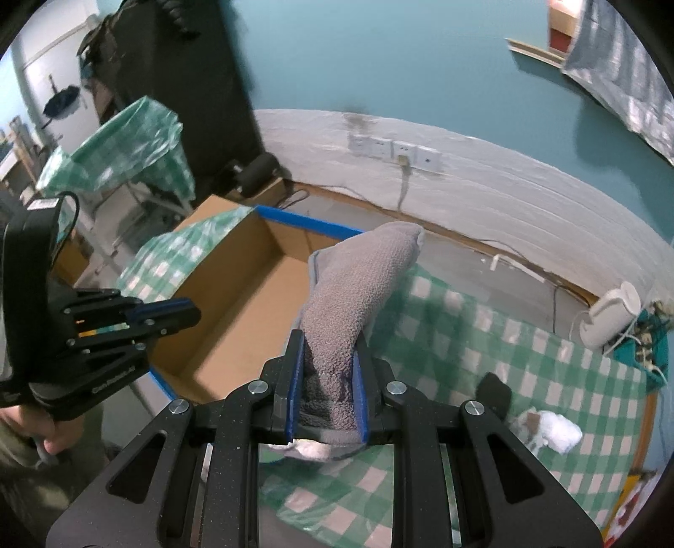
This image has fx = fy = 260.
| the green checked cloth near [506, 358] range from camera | 0.298 m |
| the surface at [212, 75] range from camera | 0.736 m |
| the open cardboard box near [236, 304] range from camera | 0.433 m |
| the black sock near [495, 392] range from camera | 0.243 m |
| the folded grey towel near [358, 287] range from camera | 0.119 m |
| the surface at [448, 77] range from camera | 0.491 m |
